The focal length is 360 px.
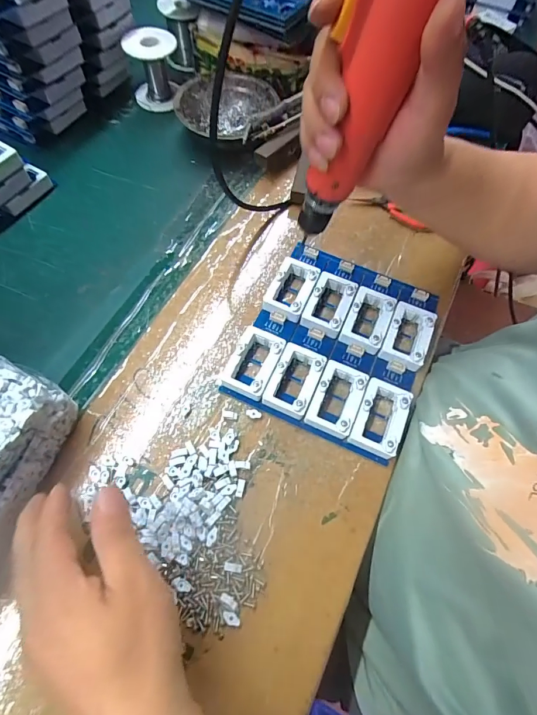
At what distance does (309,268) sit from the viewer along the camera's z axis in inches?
14.79

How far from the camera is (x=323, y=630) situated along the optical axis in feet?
0.876

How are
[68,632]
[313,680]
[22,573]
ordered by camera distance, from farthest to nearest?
[313,680], [22,573], [68,632]

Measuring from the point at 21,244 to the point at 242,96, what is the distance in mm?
335

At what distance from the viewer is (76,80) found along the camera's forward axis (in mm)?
445

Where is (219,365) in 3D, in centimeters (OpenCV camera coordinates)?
(-4.6, 0.8, 34.6)

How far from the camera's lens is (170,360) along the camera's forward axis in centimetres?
34.9

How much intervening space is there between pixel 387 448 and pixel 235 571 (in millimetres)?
153

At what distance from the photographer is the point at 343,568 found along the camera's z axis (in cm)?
28.3

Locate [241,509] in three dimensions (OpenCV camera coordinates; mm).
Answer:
(-21, 123, 294)

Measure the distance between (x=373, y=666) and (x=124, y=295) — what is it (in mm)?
442

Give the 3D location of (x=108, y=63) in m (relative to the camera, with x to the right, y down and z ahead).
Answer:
(-0.204, -0.374, 0.463)

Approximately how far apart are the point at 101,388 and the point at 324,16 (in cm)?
31.0

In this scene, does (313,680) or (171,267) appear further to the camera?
(171,267)

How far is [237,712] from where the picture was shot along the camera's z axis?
0.245 m

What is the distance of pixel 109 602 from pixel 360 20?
331 mm

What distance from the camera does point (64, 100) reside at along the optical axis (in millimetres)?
445

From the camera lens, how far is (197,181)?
1.464 ft

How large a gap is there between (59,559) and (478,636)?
27.1cm

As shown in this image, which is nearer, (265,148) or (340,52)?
(340,52)

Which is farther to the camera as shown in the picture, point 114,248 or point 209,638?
point 114,248

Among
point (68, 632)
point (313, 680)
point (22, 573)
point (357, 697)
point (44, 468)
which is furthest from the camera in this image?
point (357, 697)

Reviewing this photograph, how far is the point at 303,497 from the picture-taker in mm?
302
